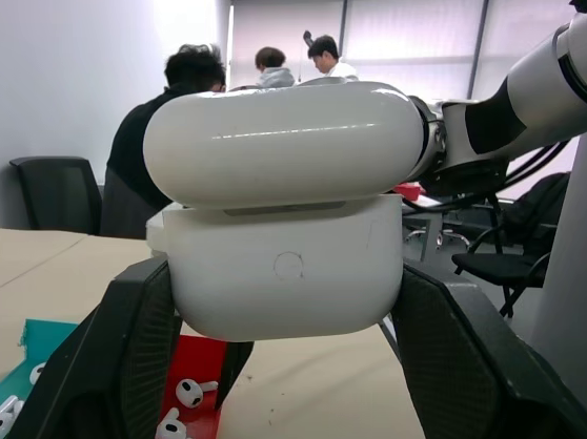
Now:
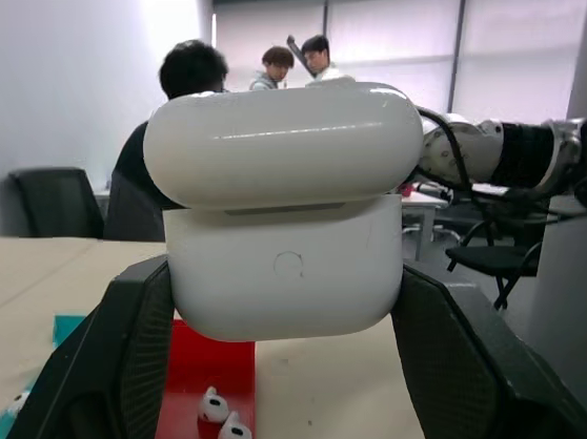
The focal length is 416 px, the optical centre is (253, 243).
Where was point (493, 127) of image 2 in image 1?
moved
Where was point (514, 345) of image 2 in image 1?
on the gripper
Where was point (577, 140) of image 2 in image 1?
moved
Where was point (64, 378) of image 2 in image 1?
on the gripper
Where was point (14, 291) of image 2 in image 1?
out of view
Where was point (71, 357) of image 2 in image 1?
on the gripper
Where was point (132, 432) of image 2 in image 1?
on the gripper
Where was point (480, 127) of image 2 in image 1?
moved
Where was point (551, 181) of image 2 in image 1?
moved
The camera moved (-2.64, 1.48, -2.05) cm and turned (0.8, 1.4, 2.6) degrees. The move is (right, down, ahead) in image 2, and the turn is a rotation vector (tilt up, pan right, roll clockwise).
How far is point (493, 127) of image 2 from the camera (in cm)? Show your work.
In image 1: it moved, so can't triangulate
Estimated depth ≈ 34.5 cm
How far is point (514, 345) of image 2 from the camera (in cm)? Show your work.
In image 1: it moves with the camera, so can't triangulate
Estimated depth ≈ 6.2 cm
